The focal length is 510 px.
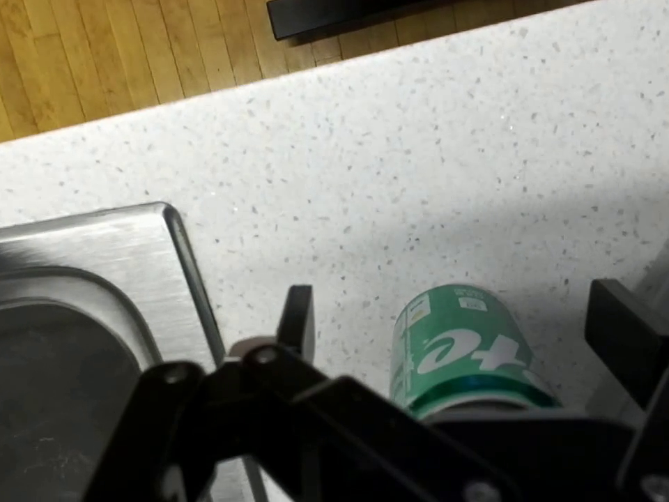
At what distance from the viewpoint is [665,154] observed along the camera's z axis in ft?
0.694

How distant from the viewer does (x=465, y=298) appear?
0.208 m

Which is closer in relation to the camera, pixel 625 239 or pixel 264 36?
pixel 625 239

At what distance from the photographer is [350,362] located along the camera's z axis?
0.796ft

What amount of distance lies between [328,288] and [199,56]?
962mm

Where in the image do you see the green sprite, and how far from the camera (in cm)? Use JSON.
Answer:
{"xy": [455, 341], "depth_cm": 17.0}

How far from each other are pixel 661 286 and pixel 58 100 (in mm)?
1215

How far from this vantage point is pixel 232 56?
105.3 centimetres

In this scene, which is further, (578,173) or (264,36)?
(264,36)

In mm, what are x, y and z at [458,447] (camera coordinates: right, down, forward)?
(19, 31, 79)

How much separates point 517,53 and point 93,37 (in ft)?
3.614

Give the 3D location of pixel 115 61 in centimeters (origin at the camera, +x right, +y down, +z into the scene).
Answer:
(-45.6, -39.7, 108.5)

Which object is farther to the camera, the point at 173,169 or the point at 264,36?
the point at 264,36

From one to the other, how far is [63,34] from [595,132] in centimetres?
117.6

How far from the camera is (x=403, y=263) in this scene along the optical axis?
233mm

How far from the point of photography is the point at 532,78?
8.40 inches

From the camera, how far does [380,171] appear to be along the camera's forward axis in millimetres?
228

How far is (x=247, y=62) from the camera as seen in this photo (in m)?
1.053
